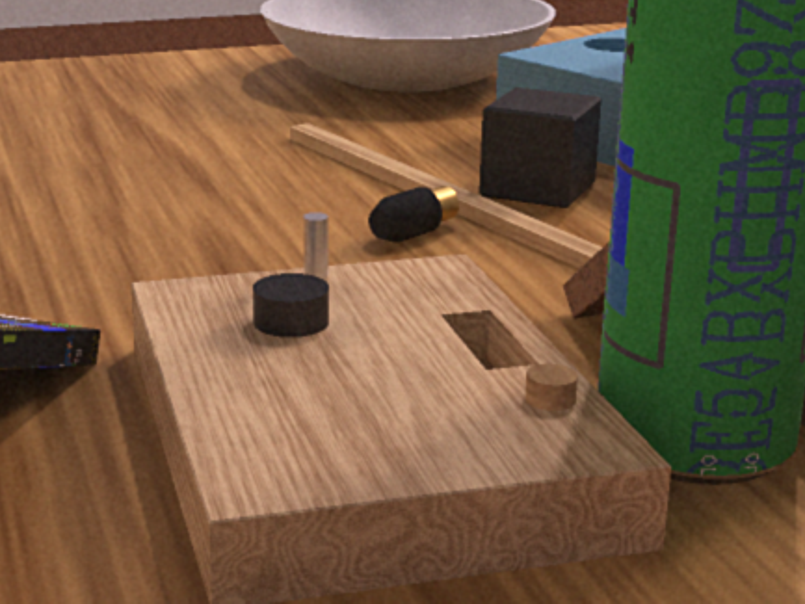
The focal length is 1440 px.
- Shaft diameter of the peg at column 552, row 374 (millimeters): 13mm
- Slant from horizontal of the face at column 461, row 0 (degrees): 58 deg
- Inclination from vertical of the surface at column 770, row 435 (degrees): 0 deg
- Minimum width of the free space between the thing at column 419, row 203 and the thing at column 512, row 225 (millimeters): 9mm
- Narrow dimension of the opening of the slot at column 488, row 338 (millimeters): 15mm
